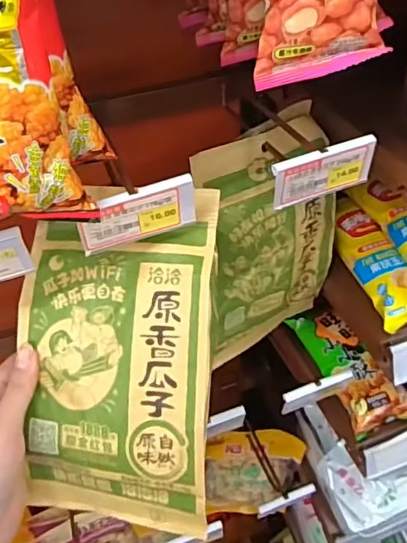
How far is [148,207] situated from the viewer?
1.179 ft

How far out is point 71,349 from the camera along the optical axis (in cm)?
40.1

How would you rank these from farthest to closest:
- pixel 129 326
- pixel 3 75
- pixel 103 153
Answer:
1. pixel 129 326
2. pixel 103 153
3. pixel 3 75

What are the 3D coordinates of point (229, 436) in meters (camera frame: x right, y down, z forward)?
(0.039, 0.252, 0.889)

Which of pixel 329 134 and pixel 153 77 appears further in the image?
pixel 153 77

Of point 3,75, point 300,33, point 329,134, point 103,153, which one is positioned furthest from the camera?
point 329,134

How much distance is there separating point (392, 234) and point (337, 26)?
0.306 meters

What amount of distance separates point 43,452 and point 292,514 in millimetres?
791

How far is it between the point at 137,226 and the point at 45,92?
0.126 meters

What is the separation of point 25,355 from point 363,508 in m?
0.568

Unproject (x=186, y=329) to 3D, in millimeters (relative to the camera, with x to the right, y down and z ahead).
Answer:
(-13, 38, 382)

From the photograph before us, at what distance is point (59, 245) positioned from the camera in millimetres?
420

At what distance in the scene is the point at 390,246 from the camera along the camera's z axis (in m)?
0.579

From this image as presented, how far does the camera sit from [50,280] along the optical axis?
40.9 cm

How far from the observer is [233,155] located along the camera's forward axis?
46.2 centimetres

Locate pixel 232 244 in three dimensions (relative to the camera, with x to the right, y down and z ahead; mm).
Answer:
(26, -29, 498)

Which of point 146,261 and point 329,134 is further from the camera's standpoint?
point 329,134

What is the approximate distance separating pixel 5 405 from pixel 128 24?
0.424 m

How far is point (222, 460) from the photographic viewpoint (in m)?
0.948

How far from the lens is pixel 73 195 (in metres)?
0.296

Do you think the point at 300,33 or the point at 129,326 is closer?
the point at 300,33

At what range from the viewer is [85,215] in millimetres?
316

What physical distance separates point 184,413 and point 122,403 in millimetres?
46
